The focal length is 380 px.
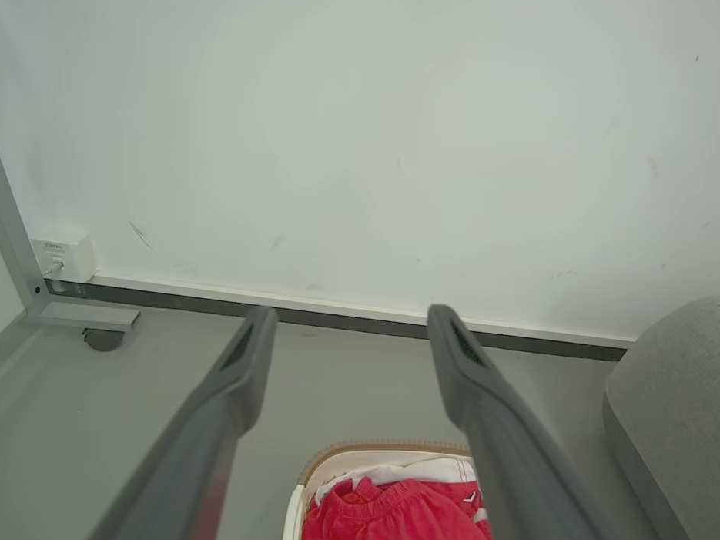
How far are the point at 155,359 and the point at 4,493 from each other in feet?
0.925

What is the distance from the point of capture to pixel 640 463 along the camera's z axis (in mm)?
544

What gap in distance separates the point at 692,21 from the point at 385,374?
0.735 meters

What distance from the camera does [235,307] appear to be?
31.19 inches

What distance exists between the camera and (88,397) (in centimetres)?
58.5

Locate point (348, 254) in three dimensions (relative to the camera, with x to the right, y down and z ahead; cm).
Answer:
(-2.3, -3.0, 73.6)

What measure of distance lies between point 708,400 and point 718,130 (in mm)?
448

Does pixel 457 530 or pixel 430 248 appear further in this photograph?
pixel 430 248

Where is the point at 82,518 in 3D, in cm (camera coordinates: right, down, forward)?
(-35.6, 32.0, 43.7)

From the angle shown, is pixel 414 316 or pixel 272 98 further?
pixel 414 316

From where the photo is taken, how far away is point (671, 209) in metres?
0.689

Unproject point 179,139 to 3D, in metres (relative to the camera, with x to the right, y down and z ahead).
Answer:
(-0.304, -0.220, 0.623)

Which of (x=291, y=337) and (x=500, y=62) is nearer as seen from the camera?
(x=500, y=62)

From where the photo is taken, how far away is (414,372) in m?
0.756

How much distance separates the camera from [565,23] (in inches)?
21.55

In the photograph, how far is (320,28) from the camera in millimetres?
548

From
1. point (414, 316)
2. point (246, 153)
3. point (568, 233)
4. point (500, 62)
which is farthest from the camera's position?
point (414, 316)

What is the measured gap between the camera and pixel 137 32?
0.544 metres

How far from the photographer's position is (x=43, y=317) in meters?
0.627

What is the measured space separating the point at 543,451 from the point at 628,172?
756mm

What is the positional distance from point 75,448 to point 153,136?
506mm

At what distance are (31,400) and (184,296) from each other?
12.25 inches

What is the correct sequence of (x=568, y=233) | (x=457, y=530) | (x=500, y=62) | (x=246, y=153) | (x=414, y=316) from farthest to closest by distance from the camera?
1. (x=414, y=316)
2. (x=568, y=233)
3. (x=246, y=153)
4. (x=500, y=62)
5. (x=457, y=530)
